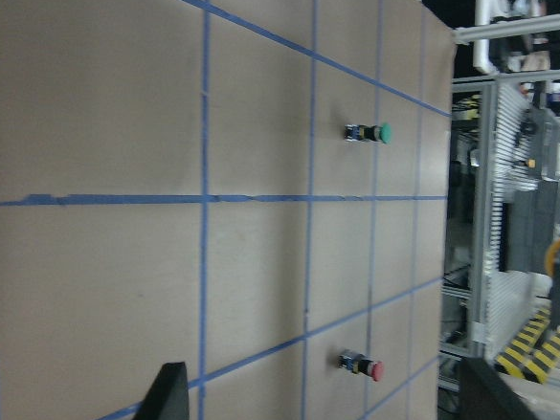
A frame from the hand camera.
**Question:** Camera-to-surface at <407, 242> range?
A. 329.7 cm
B. 171.5 cm
C. 89.2 cm
**Answer:** C

**Question:** What's the camera's distance to the surface at <466, 404>?
A. 13.9 cm
B. 20.1 cm
**Answer:** A

**Question:** Judge whether the surface at <214, 56> lies more than 80 cm away from the camera.
A. Yes
B. No
**Answer:** B

**Question:** Find the distance between the surface at <95, 404> and the camera.
A. 26.0 cm
B. 45.9 cm
**Answer:** B

**Question:** Need the camera-distance difference: the surface at <200, 291> minus the surface at <106, 263>.
A. 8.6 cm
B. 4.6 cm
**Answer:** A

**Question:** Now find how far the surface at <466, 404> is from the surface at <404, 138>.
A. 76.3 cm
B. 230.1 cm
C. 132.5 cm
D. 399.8 cm
**Answer:** A

